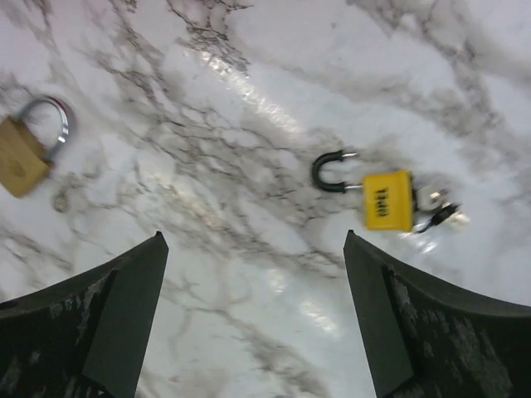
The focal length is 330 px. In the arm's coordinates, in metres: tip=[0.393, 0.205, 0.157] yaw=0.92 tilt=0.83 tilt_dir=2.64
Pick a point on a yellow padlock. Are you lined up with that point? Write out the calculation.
Yellow padlock: at (387, 192)
Spot straight below the gripper: (287, 214)
Gap right in the picture ≈ 0.080 m
Gap up in the picture ≈ 0.019 m
Picture right, in the arm's axes = (cos(yaw), sin(yaw)) = (cos(0.92), sin(0.92)) = (0.606, 0.796)
Picture up, in the arm's axes = (-sin(yaw), cos(yaw)) = (-0.796, 0.606)
Move = gap right * picture right + gap up * picture up = 0.080 * (0.606, 0.796) + 0.019 * (-0.796, 0.606) = (0.033, 0.075) m
Target = tip + move = (0.393, 0.205) + (0.033, 0.075) = (0.426, 0.280) m
Distance to move = sqrt(0.033^2 + 0.075^2) = 0.082 m
Lined up (within 0.02 m)? 0.082 >= 0.02, so no
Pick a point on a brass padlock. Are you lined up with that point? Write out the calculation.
Brass padlock: at (26, 162)
Spot straight below the gripper: (287, 214)
Gap right in the picture ≈ -0.249 m
Gap up in the picture ≈ 0.052 m
Picture right, in the arm's axes = (cos(yaw), sin(yaw)) = (cos(0.92), sin(0.92)) = (0.606, 0.796)
Picture up, in the arm's axes = (-sin(yaw), cos(yaw)) = (-0.796, 0.606)
Move = gap right * picture right + gap up * picture up = -0.249 * (0.606, 0.796) + 0.052 * (-0.796, 0.606) = (-0.192, -0.167) m
Target = tip + move = (0.393, 0.205) + (-0.192, -0.167) = (0.201, 0.038) m
Distance to move = sqrt((-0.192)^2 + (-0.167)^2) = 0.254 m
Lined up (within 0.02 m)? 0.254 >= 0.02, so no
